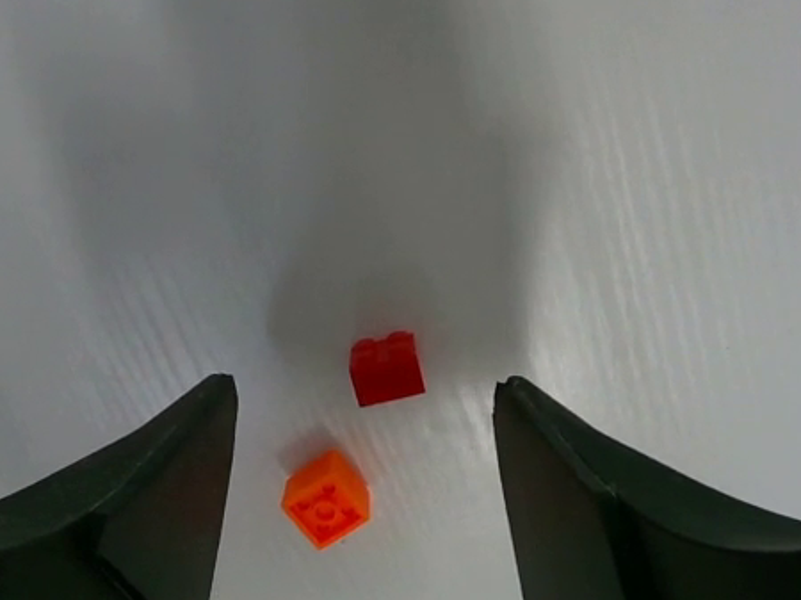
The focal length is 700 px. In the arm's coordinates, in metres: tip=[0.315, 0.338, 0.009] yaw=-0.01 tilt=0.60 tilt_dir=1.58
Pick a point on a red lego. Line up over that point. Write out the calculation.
Red lego: pixel (385, 364)
Spot straight below the gripper: (364, 362)
Error right in the image ~ 0.005 m
Error up in the image ~ -0.001 m
Image right, in the arm's axes = (cos(yaw), sin(yaw)) = (cos(-0.01), sin(-0.01)) = (1.000, -0.010)
Image up, in the arm's axes = (-sin(yaw), cos(yaw)) = (0.010, 1.000)
Move = error right * image right + error up * image up = 0.005 * (1.000, -0.010) + (-0.001) * (0.010, 1.000) = (0.005, -0.001) m
New position = tip + move = (0.315, 0.338) + (0.005, -0.001) = (0.320, 0.337) m
Distance to move = sqrt(0.005**2 + (-0.001)**2) = 0.005 m
Lined up already (within 0.02 m)? 0.005 < 0.02, so yes
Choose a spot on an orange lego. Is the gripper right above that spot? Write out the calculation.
Orange lego: pixel (324, 502)
Spot straight below the gripper: (364, 362)
Error right in the image ~ -0.010 m
Error up in the image ~ -0.035 m
Image right, in the arm's axes = (cos(yaw), sin(yaw)) = (cos(-0.01), sin(-0.01)) = (1.000, -0.010)
Image up, in the arm's axes = (-sin(yaw), cos(yaw)) = (0.010, 1.000)
Move = error right * image right + error up * image up = -0.010 * (1.000, -0.010) + (-0.035) * (0.010, 1.000) = (-0.010, -0.035) m
New position = tip + move = (0.315, 0.338) + (-0.010, -0.035) = (0.305, 0.303) m
Distance to move = sqrt((-0.010)**2 + (-0.035)**2) = 0.036 m
Lined up (within 0.02 m)? 0.036 >= 0.02, so no
